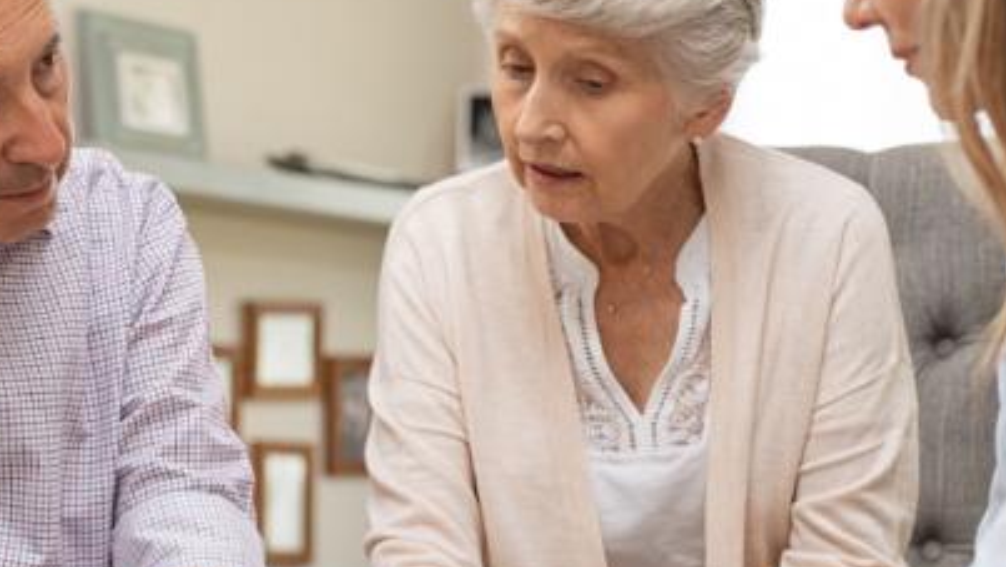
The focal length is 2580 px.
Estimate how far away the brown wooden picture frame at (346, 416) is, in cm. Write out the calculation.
Opposite edges: (346, 355), (343, 477)
Physical size ≈ 24.6 cm
Apparent size = √((346 − 343)² + (477 − 355)²) = 122 px
Distance from the camera = focal length × physical size / apparent size = 2580 × 24.6 / 122 = 520.2 cm
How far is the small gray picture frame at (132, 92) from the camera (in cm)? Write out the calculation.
Opposite edges: (140, 19), (140, 151)
Physical size ≈ 23.6 cm
Apparent size = 151 − 19 = 132 px
Distance from the camera = focal length × physical size / apparent size = 2580 × 23.6 / 132 = 461.3 cm
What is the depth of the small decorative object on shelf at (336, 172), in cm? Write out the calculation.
Opposite edges: (265, 156), (421, 185)
Physical size ≈ 30.4 cm
Apparent size = √((421 − 265)² + (185 − 156)²) = 159 px
Distance from the camera = focal length × physical size / apparent size = 2580 × 30.4 / 159 = 493.3 cm
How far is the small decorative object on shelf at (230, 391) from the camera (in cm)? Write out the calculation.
Opposite edges: (222, 343), (239, 427)
Physical size ≈ 16.4 cm
Apparent size = √((239 − 222)² + (427 − 343)²) = 86 px
Distance from the camera = focal length × physical size / apparent size = 2580 × 16.4 / 86 = 492.0 cm
